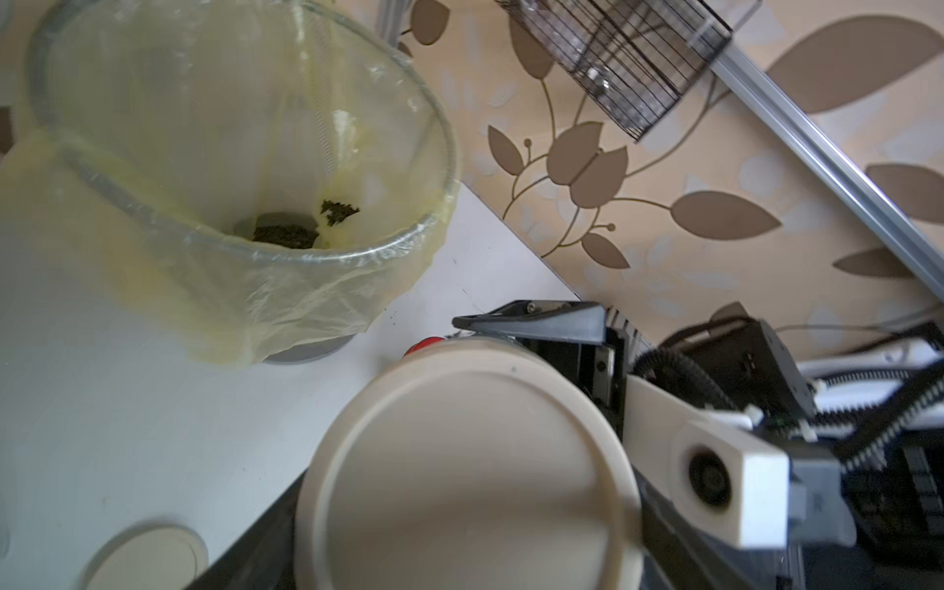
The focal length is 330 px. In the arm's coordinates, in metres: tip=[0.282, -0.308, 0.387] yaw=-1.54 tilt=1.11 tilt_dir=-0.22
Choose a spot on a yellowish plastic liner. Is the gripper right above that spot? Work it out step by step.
Yellowish plastic liner: pixel (452, 168)
Where the gripper would land: (471, 481)
Error right in the image ≈ 0.021 m (as if seen from straight overhead; perspective puts the point's pixel left of the landing spot)
Error up in the image ≈ 0.235 m
Image right, in the arm's axes = (cos(yaw), sin(yaw)) = (cos(-1.54), sin(-1.54)) = (0.031, -1.000)
Image up, in the arm's axes = (-sin(yaw), cos(yaw)) = (1.000, 0.031)
Move = error right × image right + error up × image up = 0.021 × (0.031, -1.000) + 0.235 × (1.000, 0.031) = (0.236, -0.014) m
New position = tip + move = (0.282, -0.308) + (0.236, -0.014) = (0.518, -0.322) m
Length of the move = √(0.236² + (-0.014)²) = 0.236 m
Lined up (within 0.02 m)? 0.236 ≥ 0.02, so no
